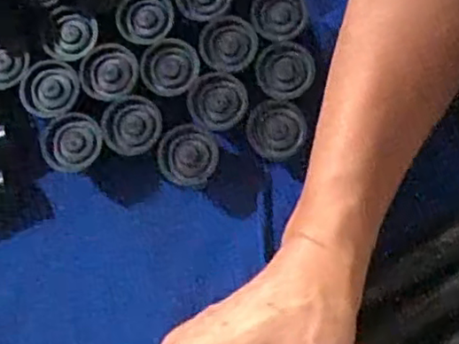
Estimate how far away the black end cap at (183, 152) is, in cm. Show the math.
Edge pixels: (156, 155), (219, 155)
Actual size ≈ 3.7 cm
Apparent size = 219 - 156 = 63 px
Focal length ≈ 630 px
Depth = focal length * actual size / apparent size = 630 * 3.7 / 63 = 37.0 cm
